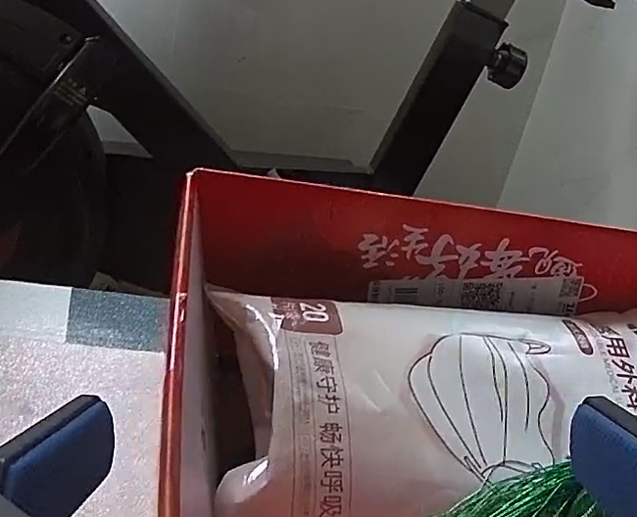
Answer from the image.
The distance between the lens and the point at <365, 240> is 15 inches.
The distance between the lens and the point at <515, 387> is 13 inches.
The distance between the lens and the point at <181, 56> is 42 inches.
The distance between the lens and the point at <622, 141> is 36 inches.
